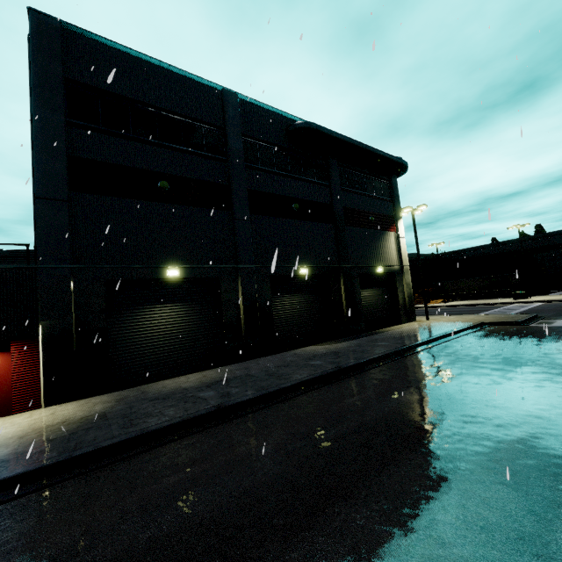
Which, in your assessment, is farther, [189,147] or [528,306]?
[528,306]

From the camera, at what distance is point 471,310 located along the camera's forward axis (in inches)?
1264

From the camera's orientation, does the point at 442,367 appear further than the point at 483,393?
Yes

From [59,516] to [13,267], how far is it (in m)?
8.64

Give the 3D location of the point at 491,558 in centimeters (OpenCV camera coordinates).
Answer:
(231, 304, 309)

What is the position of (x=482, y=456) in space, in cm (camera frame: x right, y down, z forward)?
(353, 307, 492)

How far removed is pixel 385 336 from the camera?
57.8 ft

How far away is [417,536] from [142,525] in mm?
3770

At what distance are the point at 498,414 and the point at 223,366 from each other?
10543mm

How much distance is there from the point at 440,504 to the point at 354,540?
54.7 inches

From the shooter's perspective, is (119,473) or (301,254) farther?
(301,254)

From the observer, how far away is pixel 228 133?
1541 centimetres

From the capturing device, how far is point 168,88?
45.5ft

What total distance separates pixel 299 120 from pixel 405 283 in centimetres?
1546

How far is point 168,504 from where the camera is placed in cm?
449

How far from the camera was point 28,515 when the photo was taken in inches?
179

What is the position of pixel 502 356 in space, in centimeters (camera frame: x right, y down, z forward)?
(883, 302, 1119)

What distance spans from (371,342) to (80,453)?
44.9 ft

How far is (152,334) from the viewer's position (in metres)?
12.4

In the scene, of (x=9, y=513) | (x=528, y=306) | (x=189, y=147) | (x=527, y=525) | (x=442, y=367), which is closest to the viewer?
(x=527, y=525)

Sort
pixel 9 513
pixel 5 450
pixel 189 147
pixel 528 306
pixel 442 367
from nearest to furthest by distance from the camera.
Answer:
1. pixel 9 513
2. pixel 5 450
3. pixel 442 367
4. pixel 189 147
5. pixel 528 306

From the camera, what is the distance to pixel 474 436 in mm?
5562

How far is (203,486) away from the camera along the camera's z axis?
4852mm
